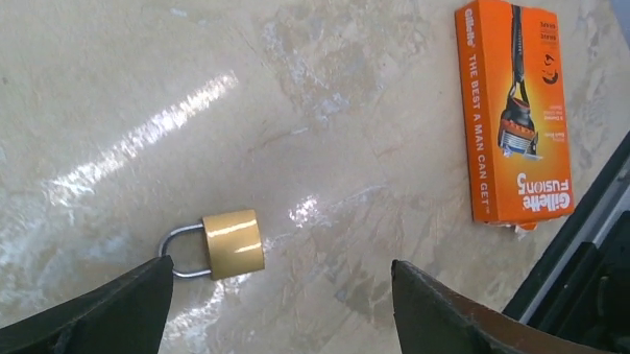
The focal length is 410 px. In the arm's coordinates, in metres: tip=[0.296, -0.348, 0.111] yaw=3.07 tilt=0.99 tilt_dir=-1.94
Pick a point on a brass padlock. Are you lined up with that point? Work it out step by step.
Brass padlock: at (232, 244)
Spot straight below the gripper: (222, 257)
Error right in the picture ≈ 0.004 m
Error up in the picture ≈ 0.007 m
Picture right, in the arm's axes = (cos(yaw), sin(yaw)) = (cos(3.07), sin(3.07)) = (-0.997, 0.072)
Picture up, in the arm's axes = (-sin(yaw), cos(yaw)) = (-0.072, -0.997)
Move = error right * picture right + error up * picture up = 0.004 * (-0.997, 0.072) + 0.007 * (-0.072, -0.997) = (-0.004, -0.007) m
New position = tip + move = (0.296, -0.348) + (-0.004, -0.007) = (0.292, -0.355) m
Length of the move = sqrt((-0.004)^2 + (-0.007)^2) = 0.008 m
Lined up (within 0.02 m)? 0.008 < 0.02, so yes
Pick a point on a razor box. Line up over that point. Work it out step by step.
Razor box: at (513, 115)
Spot straight below the gripper: (222, 257)
Error right in the picture ≈ 0.232 m
Error up in the picture ≈ 0.110 m
Picture right, in the arm's axes = (cos(yaw), sin(yaw)) = (cos(3.07), sin(3.07)) = (-0.997, 0.072)
Picture up, in the arm's axes = (-sin(yaw), cos(yaw)) = (-0.072, -0.997)
Move = error right * picture right + error up * picture up = 0.232 * (-0.997, 0.072) + 0.110 * (-0.072, -0.997) = (-0.239, -0.093) m
New position = tip + move = (0.296, -0.348) + (-0.239, -0.093) = (0.057, -0.441) m
Length of the move = sqrt((-0.239)^2 + (-0.093)^2) = 0.256 m
Already lined up (within 0.02 m)? 0.256 >= 0.02, so no
